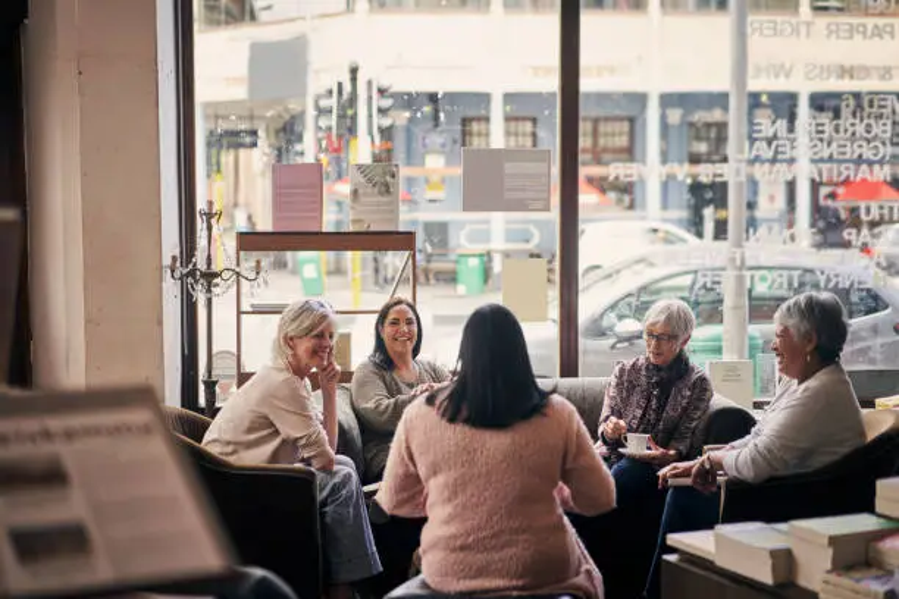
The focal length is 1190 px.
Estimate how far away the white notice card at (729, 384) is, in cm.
559.4
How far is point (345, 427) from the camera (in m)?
4.906
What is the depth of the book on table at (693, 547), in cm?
329.1
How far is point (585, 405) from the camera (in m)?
5.359
